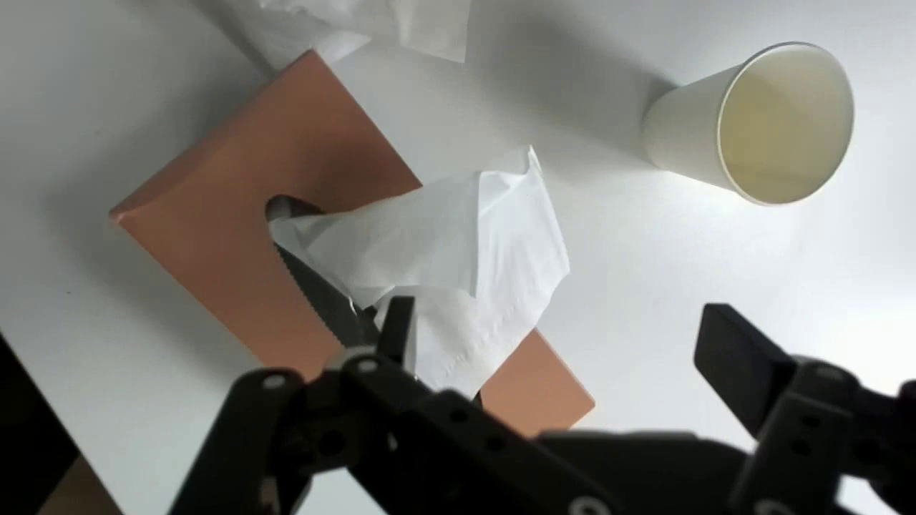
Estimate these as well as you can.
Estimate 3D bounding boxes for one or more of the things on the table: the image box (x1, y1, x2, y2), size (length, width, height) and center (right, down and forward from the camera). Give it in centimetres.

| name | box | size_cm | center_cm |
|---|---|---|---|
| white paper cup | [643, 42, 854, 205] | [8.5, 8.2, 10.8] | [17.4, -8.4, 34.1] |

